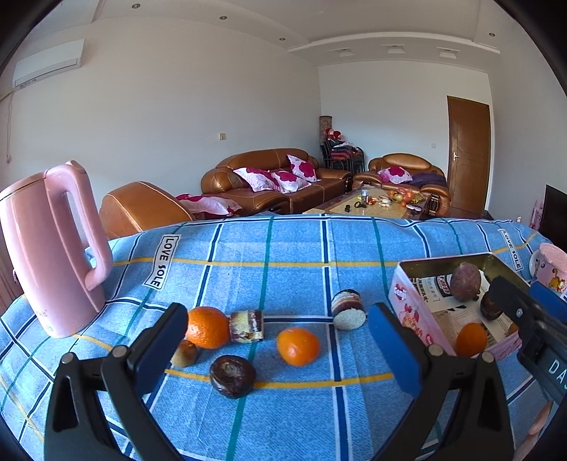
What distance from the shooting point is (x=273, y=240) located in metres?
0.302

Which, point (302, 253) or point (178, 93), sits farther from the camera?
point (178, 93)

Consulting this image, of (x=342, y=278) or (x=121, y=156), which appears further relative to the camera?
(x=121, y=156)

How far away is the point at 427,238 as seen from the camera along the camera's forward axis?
0.907 ft

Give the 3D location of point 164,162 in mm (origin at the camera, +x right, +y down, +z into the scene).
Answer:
(-1183, -838, 1957)

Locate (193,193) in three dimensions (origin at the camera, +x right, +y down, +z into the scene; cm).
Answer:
(-96.9, -56.2, 233.2)

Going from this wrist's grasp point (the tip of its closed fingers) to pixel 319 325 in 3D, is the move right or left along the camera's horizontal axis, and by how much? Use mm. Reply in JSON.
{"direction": "right", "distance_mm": 44}

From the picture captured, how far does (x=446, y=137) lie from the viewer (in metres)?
2.655

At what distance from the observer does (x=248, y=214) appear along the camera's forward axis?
183.8 cm

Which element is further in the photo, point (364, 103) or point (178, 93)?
point (364, 103)

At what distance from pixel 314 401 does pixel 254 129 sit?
318.3 centimetres

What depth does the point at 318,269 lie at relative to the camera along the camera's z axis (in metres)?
0.276

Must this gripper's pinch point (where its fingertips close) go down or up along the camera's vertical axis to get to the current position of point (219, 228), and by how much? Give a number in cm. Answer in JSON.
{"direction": "up", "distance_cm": 5.6}

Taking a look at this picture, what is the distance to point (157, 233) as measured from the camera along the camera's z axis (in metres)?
0.328

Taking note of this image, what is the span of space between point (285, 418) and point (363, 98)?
4652mm

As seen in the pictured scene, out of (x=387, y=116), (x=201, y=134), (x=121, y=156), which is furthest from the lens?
(x=387, y=116)

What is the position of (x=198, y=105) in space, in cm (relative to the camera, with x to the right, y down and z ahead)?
(-91.8, -159.5, 203.2)

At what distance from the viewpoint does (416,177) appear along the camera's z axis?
273.2 centimetres

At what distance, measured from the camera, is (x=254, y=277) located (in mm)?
272

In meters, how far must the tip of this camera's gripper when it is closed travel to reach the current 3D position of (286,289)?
0.130

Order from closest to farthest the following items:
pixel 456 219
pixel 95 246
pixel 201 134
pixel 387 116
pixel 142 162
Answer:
pixel 95 246 < pixel 456 219 < pixel 142 162 < pixel 201 134 < pixel 387 116

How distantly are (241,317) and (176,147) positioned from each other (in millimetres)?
2371

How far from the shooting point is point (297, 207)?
2244 mm

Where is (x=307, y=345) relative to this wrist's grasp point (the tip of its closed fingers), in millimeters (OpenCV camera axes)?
(25, 51, 35)

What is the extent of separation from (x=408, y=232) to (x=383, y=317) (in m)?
0.254

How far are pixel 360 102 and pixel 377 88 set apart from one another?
1.565 feet

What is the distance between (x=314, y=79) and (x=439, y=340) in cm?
483.3
